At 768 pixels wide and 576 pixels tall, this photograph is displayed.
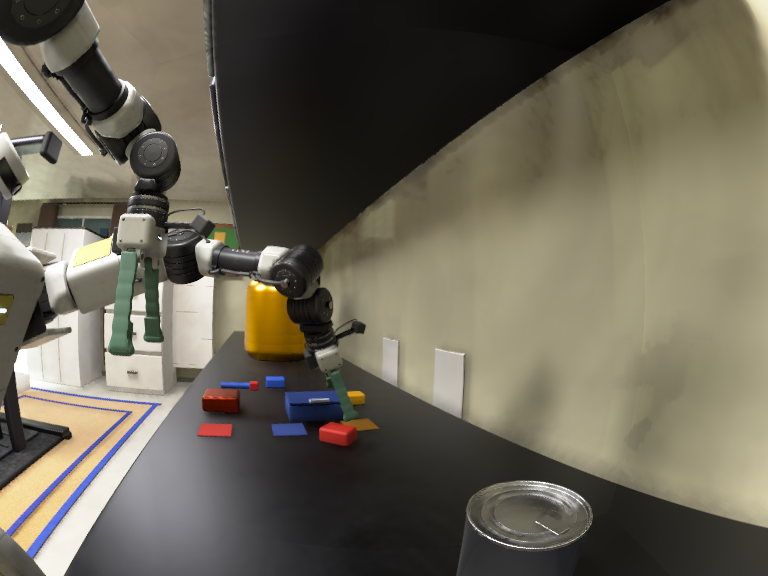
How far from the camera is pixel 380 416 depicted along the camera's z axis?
985 millimetres

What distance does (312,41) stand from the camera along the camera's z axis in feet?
1.866

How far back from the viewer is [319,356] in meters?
0.645

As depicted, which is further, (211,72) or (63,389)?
(63,389)

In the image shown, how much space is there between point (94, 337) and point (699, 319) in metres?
6.077

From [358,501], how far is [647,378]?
1.871 ft

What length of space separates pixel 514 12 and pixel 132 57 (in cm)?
256.8

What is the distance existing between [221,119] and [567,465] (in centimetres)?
130.6

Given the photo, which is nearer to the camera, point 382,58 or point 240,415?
point 382,58

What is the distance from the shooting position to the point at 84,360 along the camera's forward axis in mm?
3351

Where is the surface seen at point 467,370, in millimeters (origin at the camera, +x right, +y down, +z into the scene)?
(265, 262, 1009)

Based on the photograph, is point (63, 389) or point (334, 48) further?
point (63, 389)

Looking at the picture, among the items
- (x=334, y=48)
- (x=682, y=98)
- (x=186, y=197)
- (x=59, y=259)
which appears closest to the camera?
(x=682, y=98)

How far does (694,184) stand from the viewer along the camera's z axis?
0.379 m

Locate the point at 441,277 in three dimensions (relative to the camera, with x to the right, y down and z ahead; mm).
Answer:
(208, -38, 1187)

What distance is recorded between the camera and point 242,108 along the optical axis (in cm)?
80.8

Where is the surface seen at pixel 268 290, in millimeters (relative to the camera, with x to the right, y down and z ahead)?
(-665, 14, 1834)

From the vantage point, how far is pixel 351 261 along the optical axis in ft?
7.423

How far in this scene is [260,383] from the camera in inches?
52.36

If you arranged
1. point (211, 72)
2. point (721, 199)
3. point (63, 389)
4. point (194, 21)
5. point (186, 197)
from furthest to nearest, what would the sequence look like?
1. point (186, 197)
2. point (63, 389)
3. point (194, 21)
4. point (211, 72)
5. point (721, 199)

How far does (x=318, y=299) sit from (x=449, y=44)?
24.00 inches

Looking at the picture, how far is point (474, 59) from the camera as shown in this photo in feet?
2.016

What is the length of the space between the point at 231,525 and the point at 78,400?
170.36 inches
